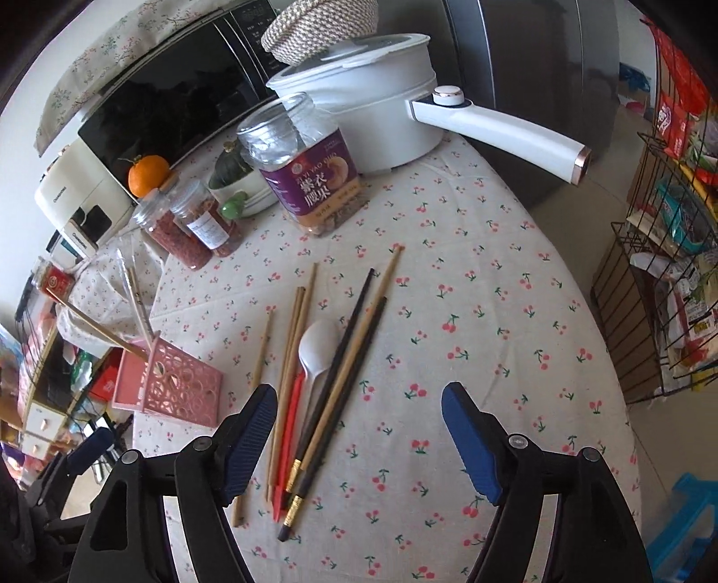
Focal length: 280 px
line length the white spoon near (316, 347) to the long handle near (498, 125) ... 27.5 centimetres
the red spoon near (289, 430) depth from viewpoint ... 22.1 centimetres
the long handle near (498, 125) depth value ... 19.3 centimetres
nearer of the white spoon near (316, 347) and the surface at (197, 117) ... The white spoon near (316, 347)
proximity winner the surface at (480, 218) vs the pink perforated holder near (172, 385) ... The pink perforated holder near (172, 385)
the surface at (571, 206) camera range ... 57.9 centimetres
